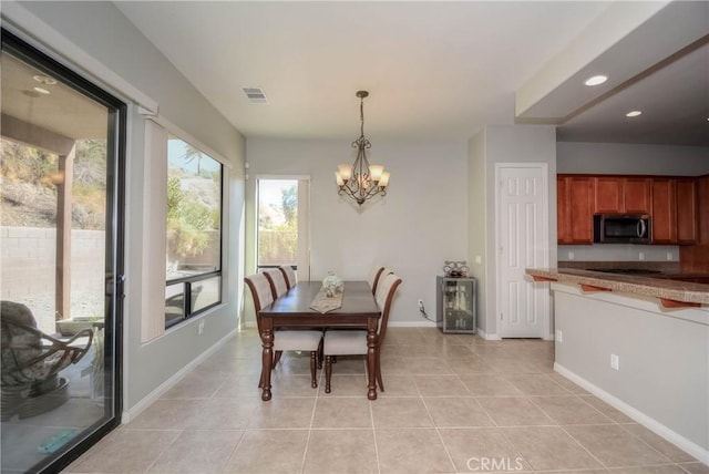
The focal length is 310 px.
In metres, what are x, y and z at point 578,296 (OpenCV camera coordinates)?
(2.03, 0.54, 2.77)

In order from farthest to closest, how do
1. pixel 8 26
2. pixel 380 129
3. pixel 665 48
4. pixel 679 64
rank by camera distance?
1. pixel 380 129
2. pixel 679 64
3. pixel 665 48
4. pixel 8 26

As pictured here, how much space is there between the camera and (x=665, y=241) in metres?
4.35

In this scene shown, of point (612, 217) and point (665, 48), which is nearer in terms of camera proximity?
point (665, 48)

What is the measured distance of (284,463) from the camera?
1.78 m

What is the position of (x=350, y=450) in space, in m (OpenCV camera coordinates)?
(-0.02, 1.32, 1.90)

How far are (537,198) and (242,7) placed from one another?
395 centimetres

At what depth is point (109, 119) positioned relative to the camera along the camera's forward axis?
6.95ft

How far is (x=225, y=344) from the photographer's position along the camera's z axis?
383 cm

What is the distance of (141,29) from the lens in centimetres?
225

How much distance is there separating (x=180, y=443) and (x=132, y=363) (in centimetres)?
70

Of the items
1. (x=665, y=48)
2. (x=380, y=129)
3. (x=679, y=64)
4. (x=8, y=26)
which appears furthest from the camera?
(x=380, y=129)

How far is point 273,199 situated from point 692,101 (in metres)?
5.11

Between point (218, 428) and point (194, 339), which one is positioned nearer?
point (218, 428)

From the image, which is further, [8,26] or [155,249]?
[155,249]

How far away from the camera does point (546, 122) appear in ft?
12.9

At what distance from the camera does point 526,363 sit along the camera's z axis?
129 inches

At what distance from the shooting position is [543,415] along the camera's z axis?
2.28 metres

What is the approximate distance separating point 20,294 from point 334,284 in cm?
217

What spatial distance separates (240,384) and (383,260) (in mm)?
2629

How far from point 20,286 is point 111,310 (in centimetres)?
60

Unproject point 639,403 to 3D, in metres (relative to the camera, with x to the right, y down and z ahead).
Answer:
(2.04, 1.19, 2.20)

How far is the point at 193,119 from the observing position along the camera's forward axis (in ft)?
10.1
